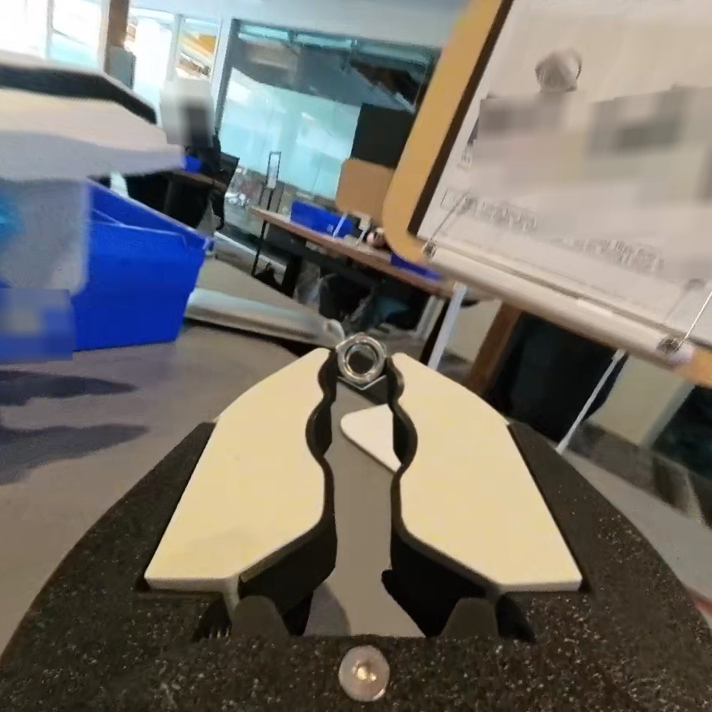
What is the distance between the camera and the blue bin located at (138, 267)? 13.1 inches
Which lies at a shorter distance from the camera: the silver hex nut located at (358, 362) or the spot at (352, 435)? The silver hex nut located at (358, 362)
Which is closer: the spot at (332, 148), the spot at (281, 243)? The spot at (281, 243)
